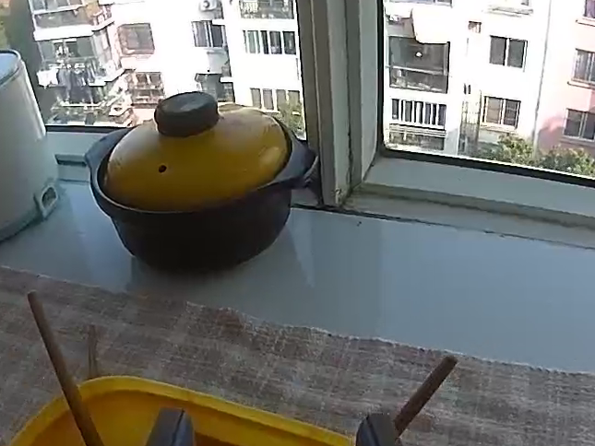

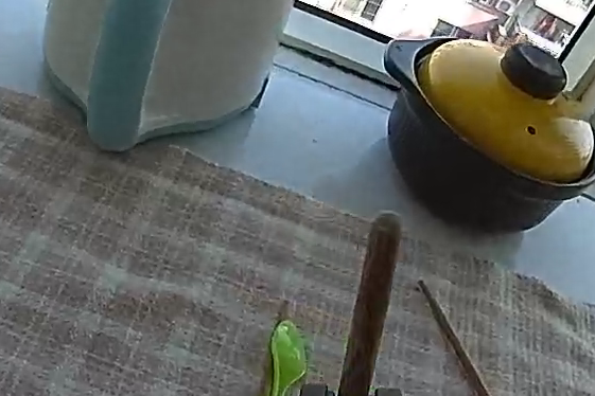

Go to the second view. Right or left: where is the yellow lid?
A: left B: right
B

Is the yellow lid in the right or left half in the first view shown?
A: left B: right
A

